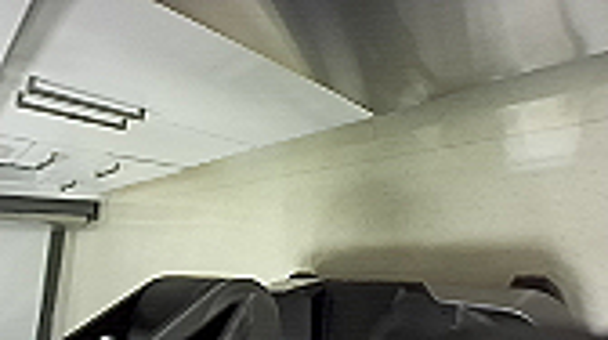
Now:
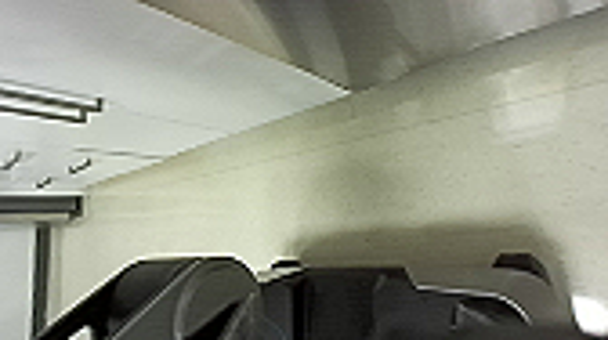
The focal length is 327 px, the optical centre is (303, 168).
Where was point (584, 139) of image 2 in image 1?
[600, 170]
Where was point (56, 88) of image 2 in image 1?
[103, 95]
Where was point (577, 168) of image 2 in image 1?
[593, 197]
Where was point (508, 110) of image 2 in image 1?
[526, 139]
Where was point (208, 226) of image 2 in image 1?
[225, 236]
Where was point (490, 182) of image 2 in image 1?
[507, 207]
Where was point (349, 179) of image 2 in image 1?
[368, 197]
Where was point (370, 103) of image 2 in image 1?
[393, 125]
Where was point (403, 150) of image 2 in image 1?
[423, 171]
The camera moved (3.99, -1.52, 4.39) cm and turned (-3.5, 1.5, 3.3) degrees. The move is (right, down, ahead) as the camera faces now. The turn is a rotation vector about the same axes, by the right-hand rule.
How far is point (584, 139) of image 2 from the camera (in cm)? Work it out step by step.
Match in image 1: (600, 170)
Lens distortion: small
Without the rotation = (600, 170) rotated by (3.5, -1.5, -3.3) degrees = (585, 134)
Shift in y = 134 - 139 = -5 px, too small to triangulate
Depth ≈ 61.9 cm
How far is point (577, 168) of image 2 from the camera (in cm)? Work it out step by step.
Match in image 1: (593, 197)
Lens distortion: small
Without the rotation = (593, 197) rotated by (3.5, -1.5, -3.3) degrees = (578, 160)
Shift in y = 160 - 168 = -8 px, too small to triangulate
Depth ≈ 62.2 cm
